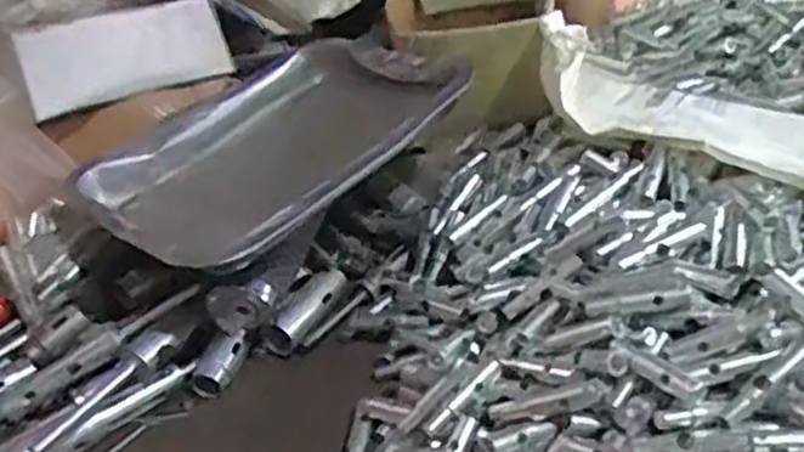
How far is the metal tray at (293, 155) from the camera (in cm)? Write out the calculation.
Edge pixels: (138, 249), (458, 63)
Real size ~ 25.4 cm
Size in pixels = sqrt((458 - 138)**2 + (249 - 63)**2) = 370 px
Focal length ~ 850 px
Distance = focal length * real size / size in pixels = 850 * 25.4 / 370 = 58.4 cm
